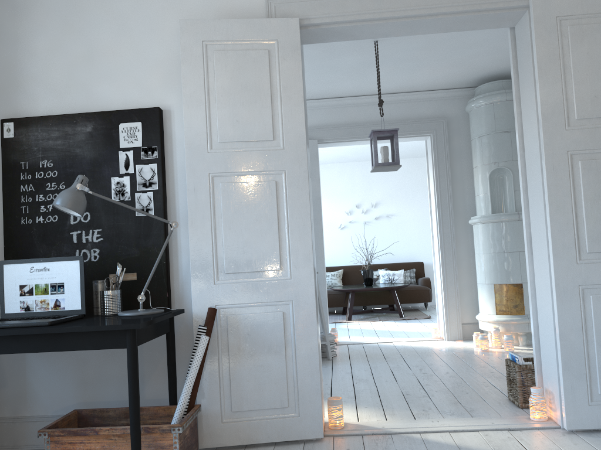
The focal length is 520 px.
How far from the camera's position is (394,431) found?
2.88m

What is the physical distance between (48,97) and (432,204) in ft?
14.0

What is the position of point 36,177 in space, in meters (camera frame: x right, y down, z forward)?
(-1.53, -0.33, 3.00)

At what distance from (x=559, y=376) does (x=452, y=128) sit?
3.70m

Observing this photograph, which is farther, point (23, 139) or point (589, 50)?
point (23, 139)

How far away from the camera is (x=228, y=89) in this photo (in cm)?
287

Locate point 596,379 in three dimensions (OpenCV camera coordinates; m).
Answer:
(1.55, 0.76, 2.72)

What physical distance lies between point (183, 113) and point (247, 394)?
1.55m

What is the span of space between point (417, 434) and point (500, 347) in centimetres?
266

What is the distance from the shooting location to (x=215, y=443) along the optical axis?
9.04 ft

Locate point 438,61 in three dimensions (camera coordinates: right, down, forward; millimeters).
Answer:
(1322, -1660, 4976)

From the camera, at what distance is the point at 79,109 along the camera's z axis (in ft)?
10.0

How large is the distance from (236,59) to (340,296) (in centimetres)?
644

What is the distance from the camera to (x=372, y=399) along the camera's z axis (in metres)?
3.60

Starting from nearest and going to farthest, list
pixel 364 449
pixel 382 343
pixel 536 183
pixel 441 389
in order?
1. pixel 364 449
2. pixel 536 183
3. pixel 441 389
4. pixel 382 343

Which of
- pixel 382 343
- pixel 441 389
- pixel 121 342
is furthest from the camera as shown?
pixel 382 343

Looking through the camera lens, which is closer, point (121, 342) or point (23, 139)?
point (121, 342)

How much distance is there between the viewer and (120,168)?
9.74ft

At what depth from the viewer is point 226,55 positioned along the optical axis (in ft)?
9.43

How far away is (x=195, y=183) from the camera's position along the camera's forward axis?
282 centimetres

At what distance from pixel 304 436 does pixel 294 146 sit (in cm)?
158

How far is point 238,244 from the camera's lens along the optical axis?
282cm

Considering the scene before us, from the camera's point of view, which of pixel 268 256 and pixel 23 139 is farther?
pixel 23 139
